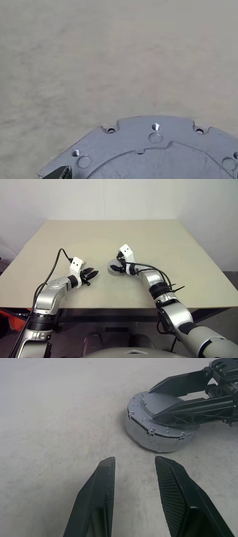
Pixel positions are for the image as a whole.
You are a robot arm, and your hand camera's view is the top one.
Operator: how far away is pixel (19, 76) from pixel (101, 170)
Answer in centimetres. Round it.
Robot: 9
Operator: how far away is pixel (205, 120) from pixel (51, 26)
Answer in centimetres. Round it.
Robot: 11
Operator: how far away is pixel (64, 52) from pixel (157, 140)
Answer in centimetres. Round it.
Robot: 9
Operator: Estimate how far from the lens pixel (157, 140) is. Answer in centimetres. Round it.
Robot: 11
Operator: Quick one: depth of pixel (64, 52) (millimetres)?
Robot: 187
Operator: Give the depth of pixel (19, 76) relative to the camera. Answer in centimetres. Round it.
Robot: 17
